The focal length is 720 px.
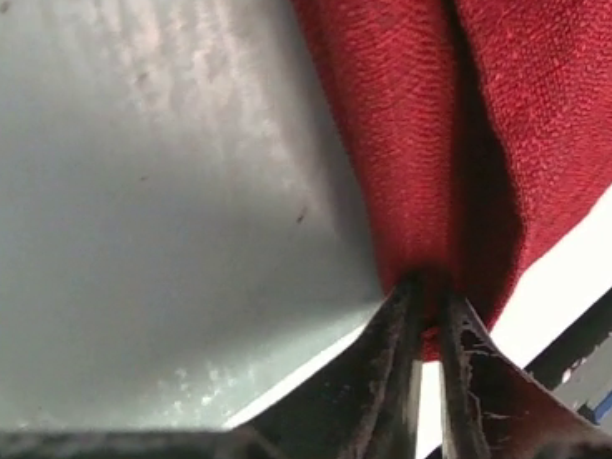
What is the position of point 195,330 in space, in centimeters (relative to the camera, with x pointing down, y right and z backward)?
(1.6, -1.7, -11.8)

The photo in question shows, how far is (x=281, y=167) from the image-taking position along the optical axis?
11.3 cm

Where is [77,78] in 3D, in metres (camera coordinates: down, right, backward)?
(-0.017, -0.025, -0.086)

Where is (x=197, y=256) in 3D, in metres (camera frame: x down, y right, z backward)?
(0.004, -0.016, -0.111)

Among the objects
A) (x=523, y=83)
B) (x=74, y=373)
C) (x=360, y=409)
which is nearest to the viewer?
(x=360, y=409)

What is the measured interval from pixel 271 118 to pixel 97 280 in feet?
0.107

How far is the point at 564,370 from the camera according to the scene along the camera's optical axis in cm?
25.9

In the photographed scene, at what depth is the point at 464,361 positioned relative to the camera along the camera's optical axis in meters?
0.100

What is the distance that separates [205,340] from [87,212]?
0.113 ft

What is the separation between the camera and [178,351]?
0.118 metres

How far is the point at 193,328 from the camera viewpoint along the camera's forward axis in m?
0.118

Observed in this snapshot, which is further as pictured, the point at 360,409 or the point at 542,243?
the point at 542,243

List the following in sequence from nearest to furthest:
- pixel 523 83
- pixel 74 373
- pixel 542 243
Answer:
1. pixel 74 373
2. pixel 523 83
3. pixel 542 243

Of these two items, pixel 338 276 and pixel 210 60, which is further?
pixel 338 276

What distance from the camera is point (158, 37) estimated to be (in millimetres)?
89

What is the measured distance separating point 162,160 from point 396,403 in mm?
45

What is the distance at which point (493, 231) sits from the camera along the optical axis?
0.487 ft

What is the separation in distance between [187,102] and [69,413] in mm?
49

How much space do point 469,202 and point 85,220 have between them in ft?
0.251

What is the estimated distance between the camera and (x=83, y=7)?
0.082 metres

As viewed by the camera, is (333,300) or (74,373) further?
(333,300)

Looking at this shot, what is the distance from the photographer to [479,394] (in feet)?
0.285

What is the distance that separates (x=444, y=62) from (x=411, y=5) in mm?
14
